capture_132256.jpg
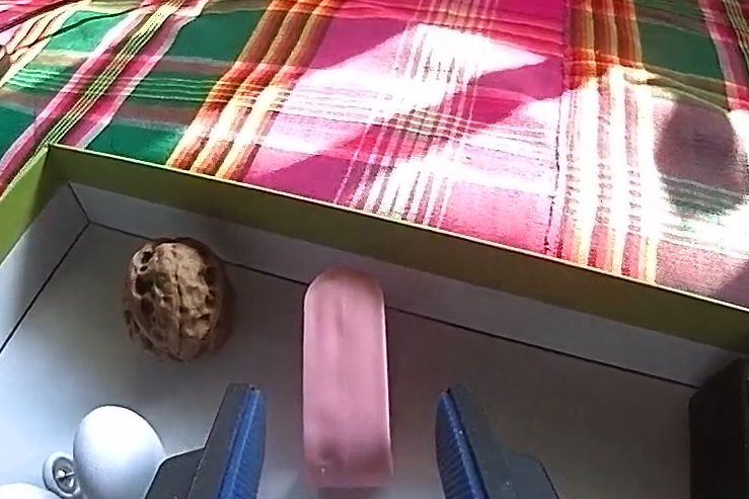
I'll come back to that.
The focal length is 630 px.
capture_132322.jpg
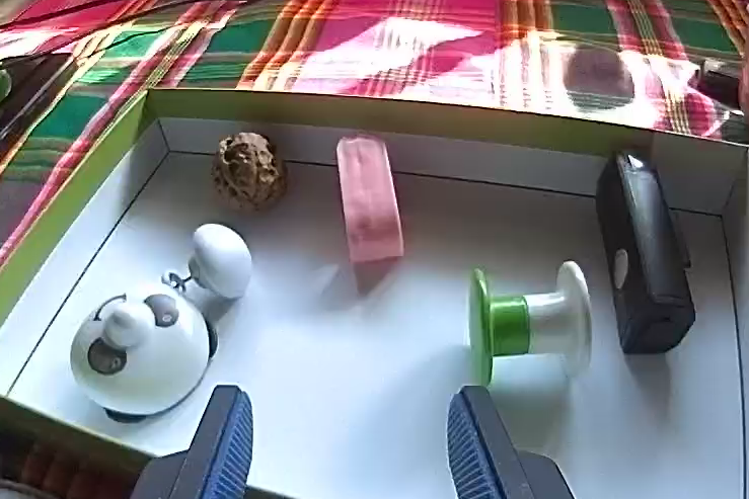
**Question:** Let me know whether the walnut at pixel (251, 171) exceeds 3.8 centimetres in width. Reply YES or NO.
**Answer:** NO

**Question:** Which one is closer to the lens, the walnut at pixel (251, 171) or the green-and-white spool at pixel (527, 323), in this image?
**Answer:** The green-and-white spool

